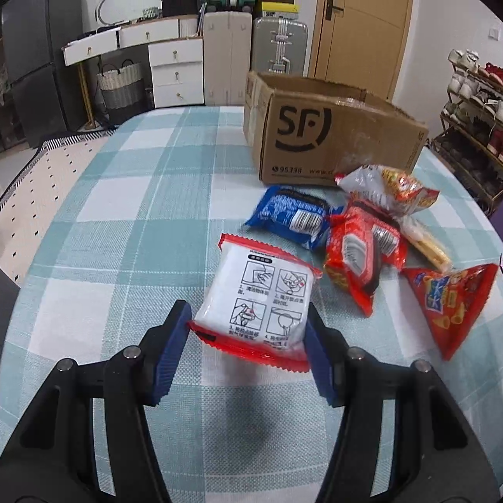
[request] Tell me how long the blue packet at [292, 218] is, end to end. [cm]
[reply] 7.6cm.
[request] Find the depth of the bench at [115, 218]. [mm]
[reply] 256mm.
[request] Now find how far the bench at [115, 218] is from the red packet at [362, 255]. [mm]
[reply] 267mm.
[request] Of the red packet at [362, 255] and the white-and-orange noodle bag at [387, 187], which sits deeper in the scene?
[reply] The white-and-orange noodle bag.
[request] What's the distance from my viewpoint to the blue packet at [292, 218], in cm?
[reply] 22.8cm.
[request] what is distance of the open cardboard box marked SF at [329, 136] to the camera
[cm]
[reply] 24.9cm.
